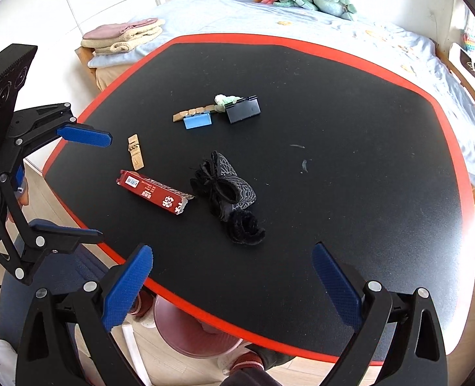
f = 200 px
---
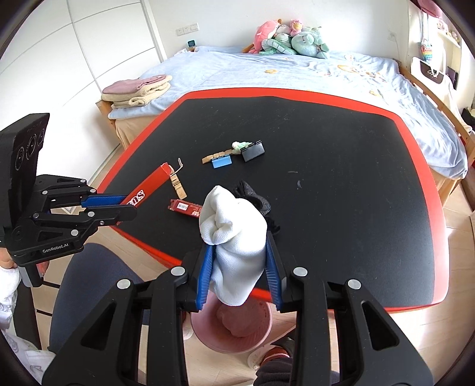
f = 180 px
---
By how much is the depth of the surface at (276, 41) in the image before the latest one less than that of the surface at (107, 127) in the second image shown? 84.9 cm
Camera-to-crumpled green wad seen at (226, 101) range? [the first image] 21.9 cm
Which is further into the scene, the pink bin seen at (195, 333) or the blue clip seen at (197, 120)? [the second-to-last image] the pink bin
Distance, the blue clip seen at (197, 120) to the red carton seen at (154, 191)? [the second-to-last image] 10.2 cm
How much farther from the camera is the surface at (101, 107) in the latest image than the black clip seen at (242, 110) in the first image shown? 56.2 cm
